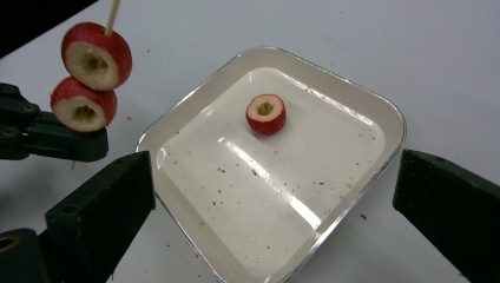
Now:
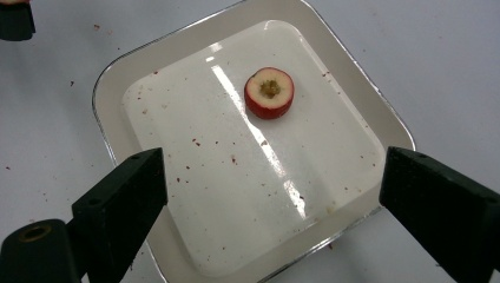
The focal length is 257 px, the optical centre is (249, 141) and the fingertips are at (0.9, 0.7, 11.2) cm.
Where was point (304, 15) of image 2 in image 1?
[275, 56]
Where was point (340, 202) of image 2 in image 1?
[356, 176]
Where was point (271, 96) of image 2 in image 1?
[267, 113]
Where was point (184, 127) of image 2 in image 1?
[209, 163]
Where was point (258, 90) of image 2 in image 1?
[256, 112]
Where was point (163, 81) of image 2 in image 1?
[184, 137]
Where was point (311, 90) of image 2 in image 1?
[300, 103]
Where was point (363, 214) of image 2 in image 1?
[376, 171]
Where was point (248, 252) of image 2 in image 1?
[291, 244]
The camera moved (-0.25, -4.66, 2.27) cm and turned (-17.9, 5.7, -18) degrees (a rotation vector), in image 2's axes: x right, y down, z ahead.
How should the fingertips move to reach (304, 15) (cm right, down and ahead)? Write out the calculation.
In image 1: (275, 56)
Lens distortion: small
Corrected for the turn = (275, 56) rotated by (17.9, -5.7, 18) degrees = (294, -33)
Disparity in y = -33 - 15 = -48 px
Pixels from centre = -33 - 141 = -174 px
Depth = (focal length * move down - pixels from centre * move ahead) / disparity = (257 * (-4.66) - (-174) * 2.27) / (-48) = (-1197.62 - (-394.98)) / (-48) = -802.64 / (-48) = 16.7 cm
Right of the camera = (x - centre x) * depth / focal length = (304 - 249) * 16.7 / 257 = 3.6 cm
Down from the camera = (y - centre y) * depth / focal length = (15 - 141) * 16.7 / 257 = -8.2 cm
From the fingertips = (right, down, depth) - fingertips = (3.6, -8.2, 16.7) - (0.9, 0.7, 11.2) = (2.7, -8.9, 5.5) cm
Would the fingertips close on that exact spot? no
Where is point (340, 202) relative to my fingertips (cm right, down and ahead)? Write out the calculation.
In image 1: (356, 176)
Lens distortion: small
Corrected for the turn = (356, 176) rotated by (17.9, -5.7, 18) degrees = (323, 123)
Disparity in y = 123 - 202 = -79 px
Pixels from centre = 123 - 141 = -18 px
Depth = (focal length * move down - pixels from centre * move ahead) / disparity = (257 * (-4.66) - (-18) * 2.27) / (-79) = (-1197.62 - (-40.86)) / (-79) = -1156.76 / (-79) = 14.6 cm
Right of the camera = (x - centre x) * depth / focal length = (340 - 249) * 14.6 / 257 = 5.2 cm
Down from the camera = (y - centre y) * depth / focal length = (202 - 141) * 14.6 / 257 = 3.5 cm
From the fingertips = (right, down, depth) - fingertips = (5.2, 3.5, 14.6) - (0.9, 0.7, 11.2) = (4.3, 2.8, 3.4) cm
Would the fingertips close on that exact spot? no
